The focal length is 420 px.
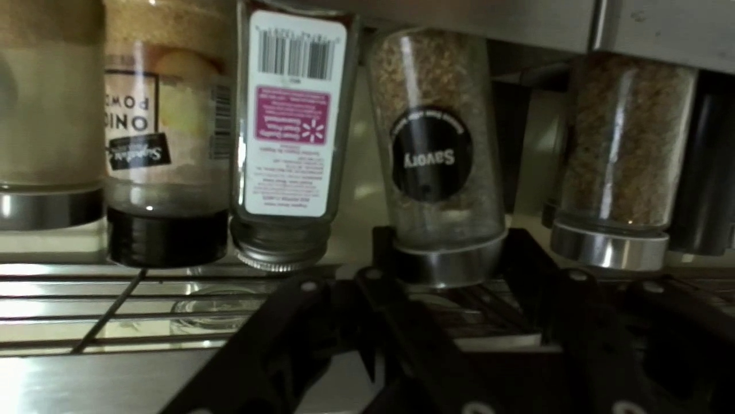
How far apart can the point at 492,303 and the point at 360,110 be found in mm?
109

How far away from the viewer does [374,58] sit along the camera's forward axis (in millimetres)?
148

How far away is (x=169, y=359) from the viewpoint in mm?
121

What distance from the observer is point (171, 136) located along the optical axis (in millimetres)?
144

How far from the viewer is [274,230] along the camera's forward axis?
0.163 meters

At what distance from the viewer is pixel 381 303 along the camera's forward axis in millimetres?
104

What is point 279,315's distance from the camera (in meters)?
0.104

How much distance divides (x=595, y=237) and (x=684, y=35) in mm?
76

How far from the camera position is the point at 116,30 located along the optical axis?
139 mm

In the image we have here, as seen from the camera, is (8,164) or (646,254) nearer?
(8,164)

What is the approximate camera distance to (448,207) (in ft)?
0.476

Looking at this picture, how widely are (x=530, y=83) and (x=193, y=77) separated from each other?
0.538 ft

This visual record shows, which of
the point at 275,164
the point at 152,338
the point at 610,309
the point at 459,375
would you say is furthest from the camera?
the point at 275,164

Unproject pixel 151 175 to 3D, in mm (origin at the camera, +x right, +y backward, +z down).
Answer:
(-76, -146, -12)

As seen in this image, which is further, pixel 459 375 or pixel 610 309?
pixel 610 309

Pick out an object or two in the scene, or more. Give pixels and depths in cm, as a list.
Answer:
- grain-filled jar (629, 144): 15.8 cm
- Savory jar (433, 144): 14.2 cm
- white-labelled bottle (290, 115): 14.4 cm

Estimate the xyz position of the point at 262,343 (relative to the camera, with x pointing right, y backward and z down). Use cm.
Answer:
(-2.4, -9.4, 3.0)
